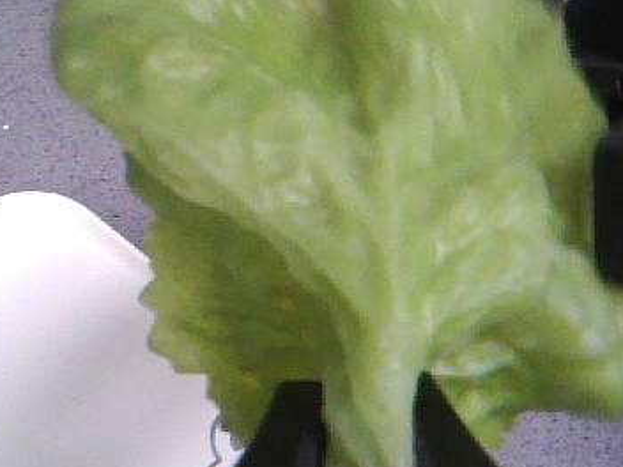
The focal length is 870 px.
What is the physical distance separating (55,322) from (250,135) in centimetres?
33.9

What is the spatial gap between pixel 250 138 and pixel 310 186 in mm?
10

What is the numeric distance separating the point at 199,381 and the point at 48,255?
98mm

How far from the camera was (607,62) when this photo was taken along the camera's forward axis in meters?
0.212

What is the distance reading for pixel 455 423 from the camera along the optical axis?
0.100m

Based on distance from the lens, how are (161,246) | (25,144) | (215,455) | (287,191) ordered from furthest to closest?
(25,144) → (215,455) → (161,246) → (287,191)

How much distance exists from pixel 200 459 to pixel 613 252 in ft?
1.048

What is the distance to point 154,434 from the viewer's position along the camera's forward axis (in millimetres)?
414

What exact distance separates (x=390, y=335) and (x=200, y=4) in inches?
2.31

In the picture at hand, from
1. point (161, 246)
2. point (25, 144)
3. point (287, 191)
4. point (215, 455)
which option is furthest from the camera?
point (25, 144)

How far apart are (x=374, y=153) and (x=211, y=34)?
31 millimetres

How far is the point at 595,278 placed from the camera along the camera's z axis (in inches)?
5.09

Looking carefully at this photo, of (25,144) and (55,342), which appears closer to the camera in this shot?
(55,342)

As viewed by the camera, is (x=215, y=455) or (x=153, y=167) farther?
(x=215, y=455)

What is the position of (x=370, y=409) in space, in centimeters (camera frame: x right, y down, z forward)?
(0.7, 2.1, 10.2)

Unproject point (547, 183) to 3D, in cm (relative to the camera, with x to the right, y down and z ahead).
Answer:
(3.6, -0.8, 13.2)

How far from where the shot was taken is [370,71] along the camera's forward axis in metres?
0.122

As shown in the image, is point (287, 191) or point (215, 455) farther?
point (215, 455)

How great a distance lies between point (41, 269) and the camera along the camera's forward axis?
438mm

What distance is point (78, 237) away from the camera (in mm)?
451

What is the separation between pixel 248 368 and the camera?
0.131 metres

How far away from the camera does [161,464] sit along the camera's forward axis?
40.7 cm

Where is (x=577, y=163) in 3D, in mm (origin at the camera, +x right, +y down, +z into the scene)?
(41, -11, 134)
